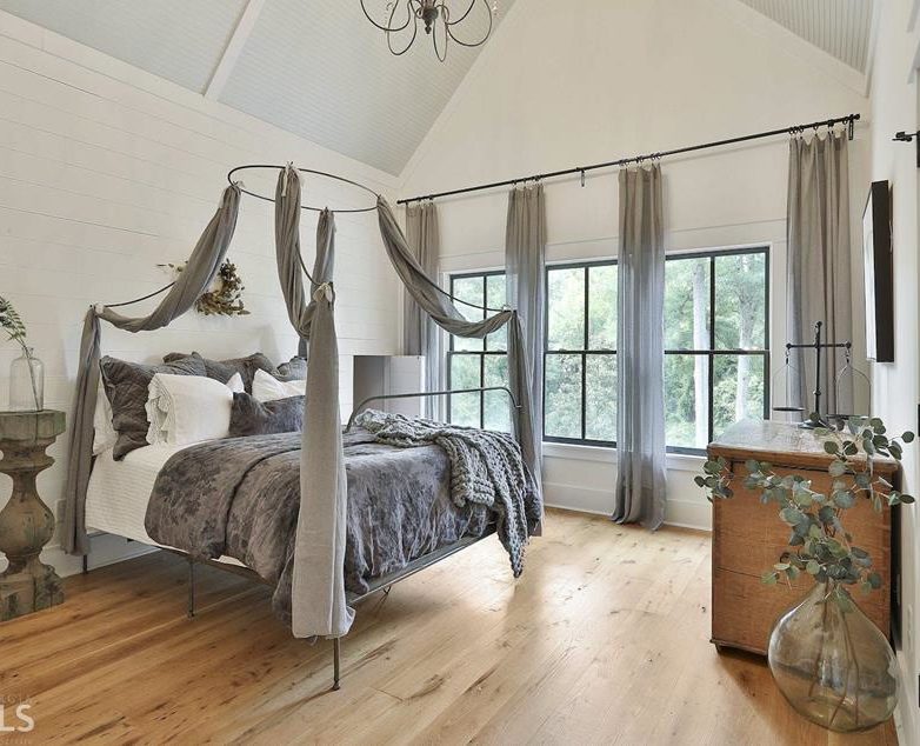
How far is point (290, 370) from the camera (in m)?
4.609
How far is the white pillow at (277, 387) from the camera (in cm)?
421.1
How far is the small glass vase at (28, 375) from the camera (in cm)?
328.9
